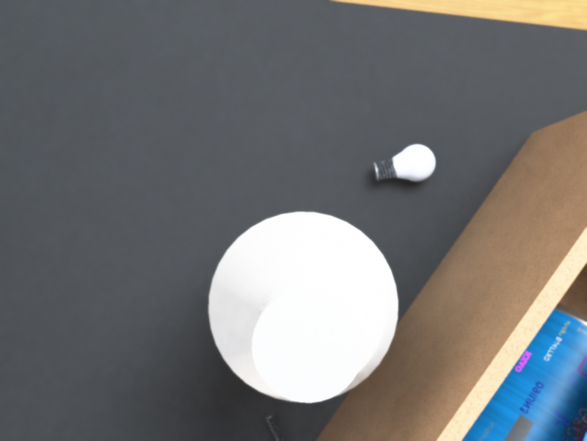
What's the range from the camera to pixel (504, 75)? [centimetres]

Around 53.5 cm.

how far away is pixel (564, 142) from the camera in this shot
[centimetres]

Around 43.6 cm.

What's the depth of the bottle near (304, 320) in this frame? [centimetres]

Around 23.3 cm.

